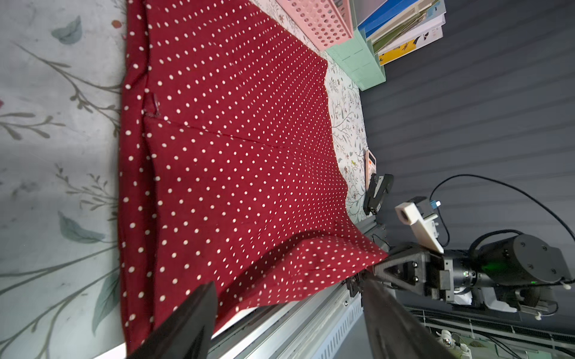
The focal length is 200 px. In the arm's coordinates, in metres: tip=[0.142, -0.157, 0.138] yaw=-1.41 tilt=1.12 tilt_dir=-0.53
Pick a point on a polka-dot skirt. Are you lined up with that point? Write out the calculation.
Polka-dot skirt: at (232, 214)
Spot straight below the gripper: (176, 274)
Error right in the image ≈ 0.049 m
Error up in the image ≈ 0.049 m
Image right, in the arm's axes = (cos(yaw), sin(yaw)) = (cos(-1.41), sin(-1.41)) = (0.160, -0.987)
Image up, in the arm's axes = (-sin(yaw), cos(yaw)) = (0.987, 0.160)
Move = error right · image right + error up · image up = 0.049 · (0.160, -0.987) + 0.049 · (0.987, 0.160) = (0.056, -0.041) m
Goal = tip + move = (0.142, -0.157) + (0.056, -0.041) = (0.198, -0.198) m
Length of the move = √(0.056² + (-0.041)²) = 0.069 m
Lined up (within 0.02 m)? 0.069 ≥ 0.02, so no
